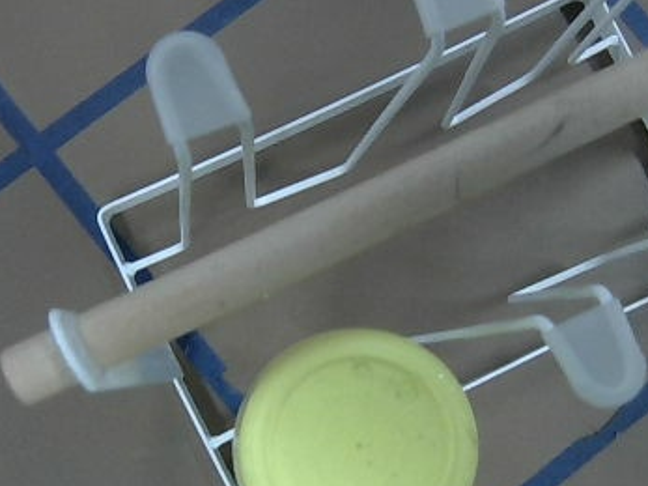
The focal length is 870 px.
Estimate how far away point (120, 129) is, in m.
0.36
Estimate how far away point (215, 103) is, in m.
0.20
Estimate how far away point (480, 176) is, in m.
0.19
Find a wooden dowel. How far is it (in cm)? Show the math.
Position in the image: (486, 157)
Opposite edges: (501, 118), (526, 171)
Size in pixels = √((526 − 501)² + (171 − 118)²) = 59 px
True size ≈ 1.3 cm
Distance = focal length × true size / size in pixels = 870 × 1.3 / 59 = 19.2 cm
